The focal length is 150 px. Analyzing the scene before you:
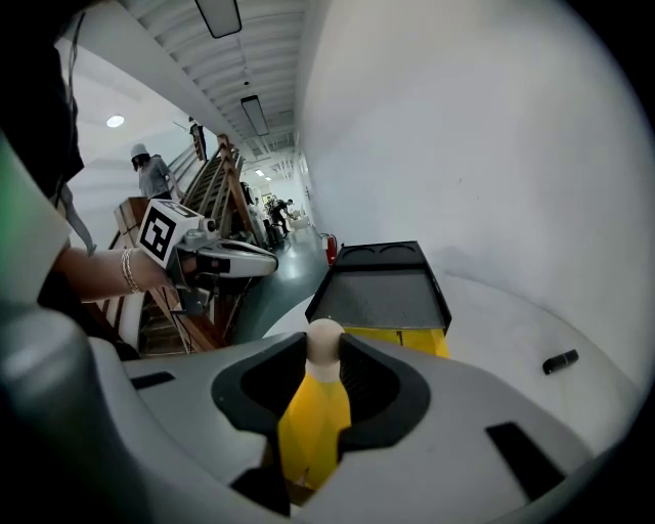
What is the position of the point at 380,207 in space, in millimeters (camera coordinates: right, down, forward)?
(279, -258, 740)

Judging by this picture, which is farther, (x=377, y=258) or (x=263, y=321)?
(x=263, y=321)

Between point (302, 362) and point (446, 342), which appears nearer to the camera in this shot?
point (302, 362)

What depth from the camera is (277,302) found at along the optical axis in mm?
1637

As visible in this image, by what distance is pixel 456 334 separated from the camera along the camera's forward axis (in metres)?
0.196

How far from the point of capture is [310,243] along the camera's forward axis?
3130 millimetres

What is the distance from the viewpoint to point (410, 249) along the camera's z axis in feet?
1.098

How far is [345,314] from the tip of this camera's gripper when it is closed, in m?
0.135

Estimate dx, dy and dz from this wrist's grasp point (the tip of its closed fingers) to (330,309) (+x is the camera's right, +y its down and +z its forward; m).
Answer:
(0.015, 0.033, 0.142)

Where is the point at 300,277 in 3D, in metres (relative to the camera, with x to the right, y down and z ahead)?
(-0.331, 0.266, 2.021)

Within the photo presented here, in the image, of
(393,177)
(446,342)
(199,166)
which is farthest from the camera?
(199,166)

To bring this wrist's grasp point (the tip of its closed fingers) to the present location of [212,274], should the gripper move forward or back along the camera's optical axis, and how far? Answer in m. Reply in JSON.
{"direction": "forward", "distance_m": 0.071}

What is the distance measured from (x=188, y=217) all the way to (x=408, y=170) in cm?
62.0

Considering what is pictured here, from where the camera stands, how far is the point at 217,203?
153.4cm

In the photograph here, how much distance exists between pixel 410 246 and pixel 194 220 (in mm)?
429

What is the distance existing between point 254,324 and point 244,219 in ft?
5.471

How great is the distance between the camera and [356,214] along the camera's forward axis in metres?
1.064

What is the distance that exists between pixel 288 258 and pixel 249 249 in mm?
2523

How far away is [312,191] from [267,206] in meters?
1.651

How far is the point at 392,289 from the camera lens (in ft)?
0.839

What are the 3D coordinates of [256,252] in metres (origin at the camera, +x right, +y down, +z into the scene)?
(-0.105, -0.008, 0.223)

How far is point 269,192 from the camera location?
3931mm

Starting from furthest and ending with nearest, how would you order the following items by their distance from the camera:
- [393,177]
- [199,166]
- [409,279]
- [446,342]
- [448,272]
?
[199,166], [393,177], [448,272], [409,279], [446,342]

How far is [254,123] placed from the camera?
1712 mm

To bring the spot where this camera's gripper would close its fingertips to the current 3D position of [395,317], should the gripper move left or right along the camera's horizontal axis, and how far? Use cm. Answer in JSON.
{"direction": "right", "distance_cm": 10.7}

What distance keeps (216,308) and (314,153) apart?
6.501 ft

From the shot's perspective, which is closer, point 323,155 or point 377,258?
point 377,258
